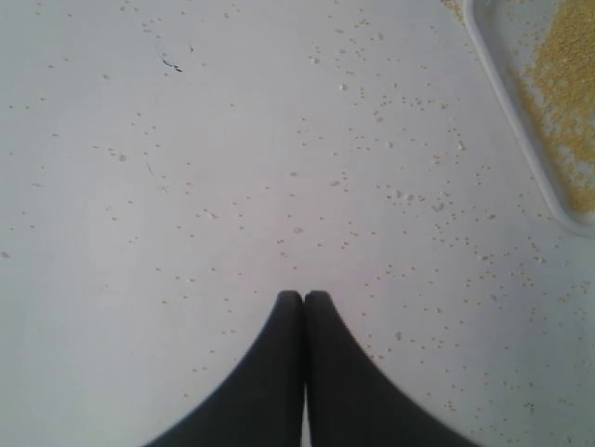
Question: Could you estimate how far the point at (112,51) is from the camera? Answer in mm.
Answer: About 303 mm from the camera.

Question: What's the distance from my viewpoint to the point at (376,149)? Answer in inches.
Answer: The point at (376,149) sits about 12.2 in away.

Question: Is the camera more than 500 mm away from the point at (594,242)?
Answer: No.

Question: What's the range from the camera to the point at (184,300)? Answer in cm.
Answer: It's roughly 29.3 cm from the lens.

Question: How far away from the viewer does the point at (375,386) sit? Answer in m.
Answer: The camera is 0.074 m from the point at (375,386).

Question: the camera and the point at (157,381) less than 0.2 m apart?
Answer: No.

